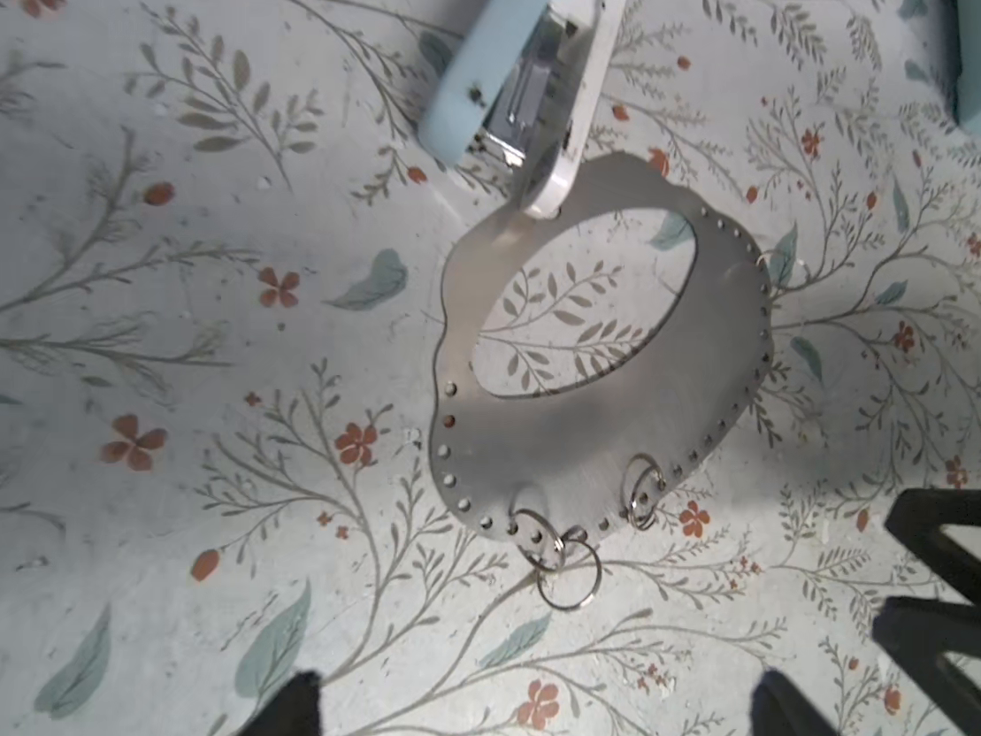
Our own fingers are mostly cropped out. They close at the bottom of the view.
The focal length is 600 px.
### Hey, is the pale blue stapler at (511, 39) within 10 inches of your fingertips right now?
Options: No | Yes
Yes

